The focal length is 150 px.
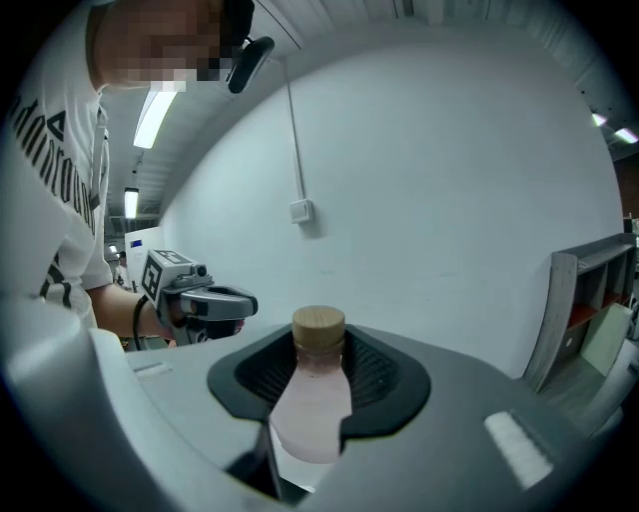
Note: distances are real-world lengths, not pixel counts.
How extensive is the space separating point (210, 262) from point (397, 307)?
1.364 meters

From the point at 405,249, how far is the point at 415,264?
0.215 ft

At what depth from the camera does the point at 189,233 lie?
4.187 feet

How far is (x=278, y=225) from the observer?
72.5 centimetres

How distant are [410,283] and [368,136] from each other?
59.3 cm

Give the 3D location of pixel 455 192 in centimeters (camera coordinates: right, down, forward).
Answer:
(46.2, -20.7, 39.7)

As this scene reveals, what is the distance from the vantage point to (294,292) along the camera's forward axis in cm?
72.9

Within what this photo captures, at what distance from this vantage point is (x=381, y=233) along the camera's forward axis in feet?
1.741

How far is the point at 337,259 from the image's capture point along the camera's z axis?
2.016 feet

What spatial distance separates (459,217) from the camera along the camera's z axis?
40.2cm

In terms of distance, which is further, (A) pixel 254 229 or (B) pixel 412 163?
(A) pixel 254 229

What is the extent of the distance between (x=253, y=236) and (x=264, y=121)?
0.710 metres

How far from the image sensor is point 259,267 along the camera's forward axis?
819mm

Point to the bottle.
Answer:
[312, 400]

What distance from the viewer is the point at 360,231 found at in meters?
0.562

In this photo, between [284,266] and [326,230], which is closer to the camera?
[326,230]

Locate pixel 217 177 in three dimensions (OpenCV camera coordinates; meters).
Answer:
(-0.805, -0.575, 0.948)

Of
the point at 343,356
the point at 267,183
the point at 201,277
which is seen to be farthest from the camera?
the point at 267,183

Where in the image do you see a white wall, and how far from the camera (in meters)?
[430,180], 0.430 meters
